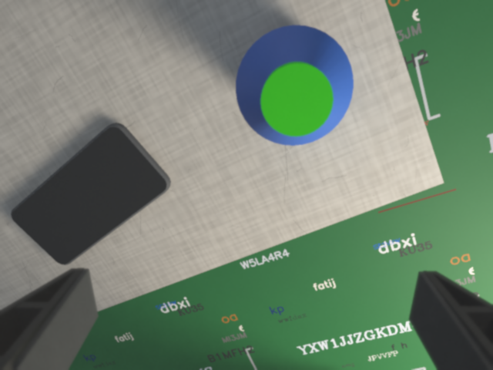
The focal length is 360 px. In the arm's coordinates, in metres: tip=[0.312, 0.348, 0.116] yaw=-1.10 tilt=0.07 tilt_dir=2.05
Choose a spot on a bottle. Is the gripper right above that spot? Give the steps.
Bottle: at (294, 85)
Where the gripper would land: (272, 120)
Offset right in the image: about 0.011 m
Offset up in the image: about 0.042 m
Image right, in the arm's axes = (cos(yaw), sin(yaw)) = (cos(-1.10), sin(-1.10)) = (0.454, -0.891)
Image up, in the arm's axes = (-sin(yaw), cos(yaw)) = (0.891, 0.454)
Move = offset right * image right + offset up * image up = 0.011 * (0.454, -0.891) + 0.042 * (0.891, 0.454) = (0.042, 0.009) m
New position = tip + move = (0.312, 0.348) + (0.042, 0.009) = (0.354, 0.357) m
Distance to move = sqrt(0.042^2 + 0.009^2) = 0.043 m
Lined up (within 0.02 m)? 0.043 >= 0.02, so no
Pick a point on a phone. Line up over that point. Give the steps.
Phone: at (92, 195)
Where the gripper would land: (272, 120)
Offset right in the image: about -0.157 m
Offset up in the image: about -0.068 m
Image right, in the arm's axes = (cos(yaw), sin(yaw)) = (cos(-1.10), sin(-1.10)) = (0.454, -0.891)
Image up, in the arm's axes = (-sin(yaw), cos(yaw)) = (0.891, 0.454)
Move = offset right * image right + offset up * image up = -0.157 * (0.454, -0.891) + (-0.068) * (0.891, 0.454) = (-0.132, 0.109) m
New position = tip + move = (0.312, 0.348) + (-0.132, 0.109) = (0.180, 0.457) m
Distance to move = sqrt((-0.132)^2 + 0.109^2) = 0.171 m
Lined up before moving (within 0.02 m)? 0.171 >= 0.02, so no
